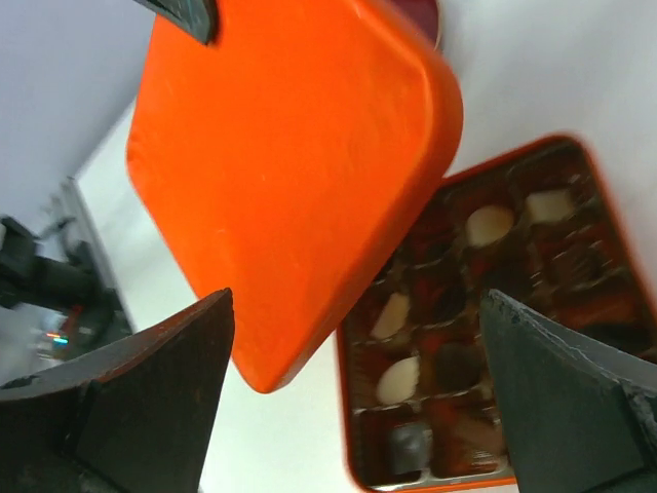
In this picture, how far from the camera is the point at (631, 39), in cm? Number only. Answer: 31.2
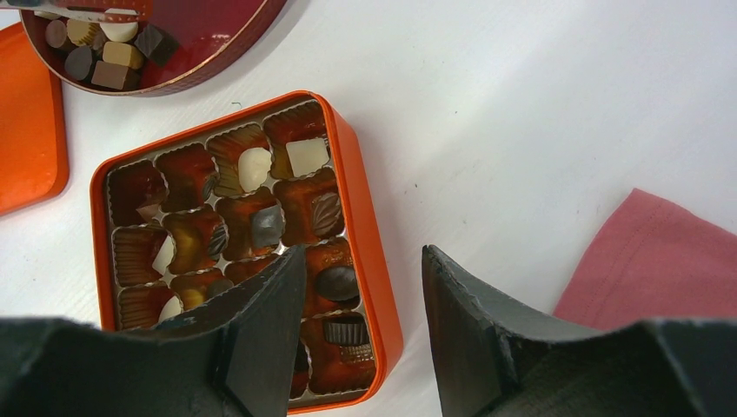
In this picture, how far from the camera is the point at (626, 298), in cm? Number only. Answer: 21.7
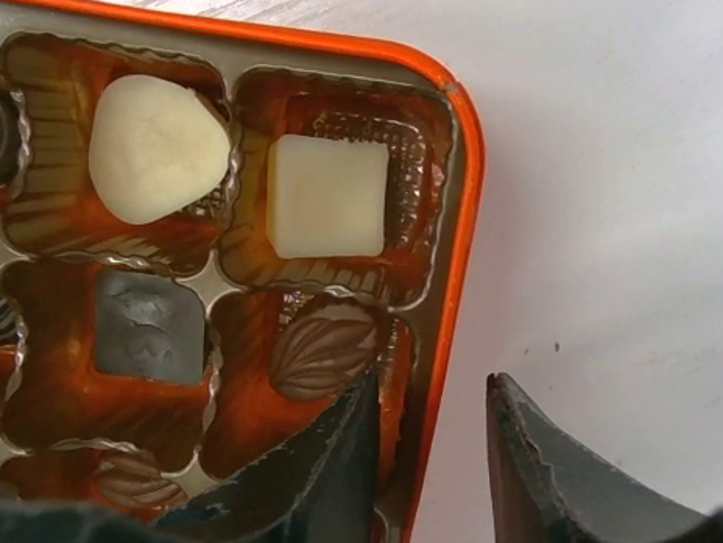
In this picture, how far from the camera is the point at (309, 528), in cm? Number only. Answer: 7.1
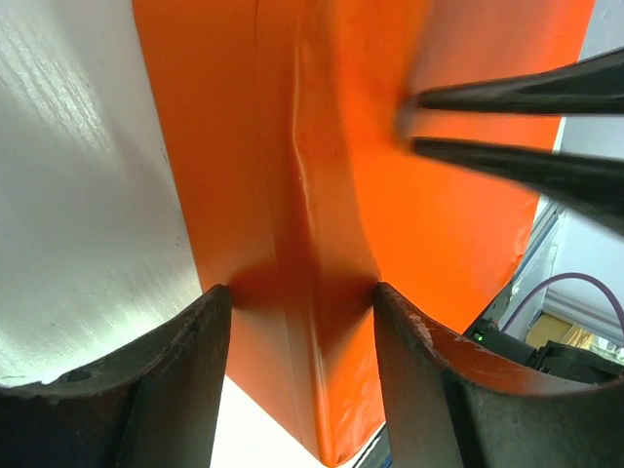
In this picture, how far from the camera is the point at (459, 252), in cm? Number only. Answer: 17.1
